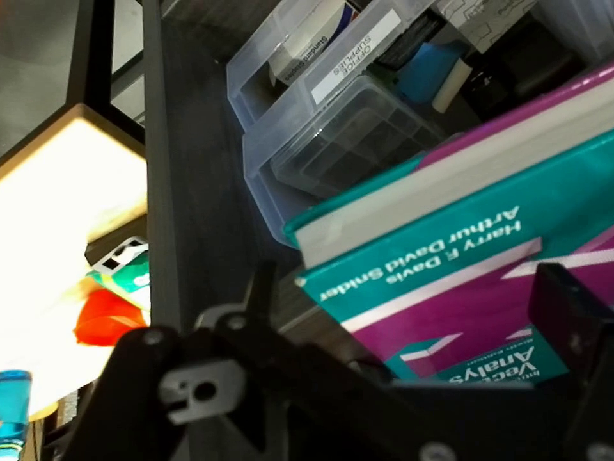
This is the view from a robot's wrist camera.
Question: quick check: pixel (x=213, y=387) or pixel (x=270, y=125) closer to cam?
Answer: pixel (x=213, y=387)

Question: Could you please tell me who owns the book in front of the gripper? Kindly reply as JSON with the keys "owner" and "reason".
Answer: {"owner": null, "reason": "The photo doesn't show who owns the book."}

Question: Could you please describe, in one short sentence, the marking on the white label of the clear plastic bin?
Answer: The label is printed with the words "OFFICE SUPPLIES" in dark capital letters.

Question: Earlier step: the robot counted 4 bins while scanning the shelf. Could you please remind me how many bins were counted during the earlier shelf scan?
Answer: 4 bins

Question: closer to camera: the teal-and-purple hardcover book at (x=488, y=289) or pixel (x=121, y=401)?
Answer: pixel (x=121, y=401)

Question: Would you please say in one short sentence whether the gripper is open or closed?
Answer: The gripper looks open, with its two dark fingers spread apart.

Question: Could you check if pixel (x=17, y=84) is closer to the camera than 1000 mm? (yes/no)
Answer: no

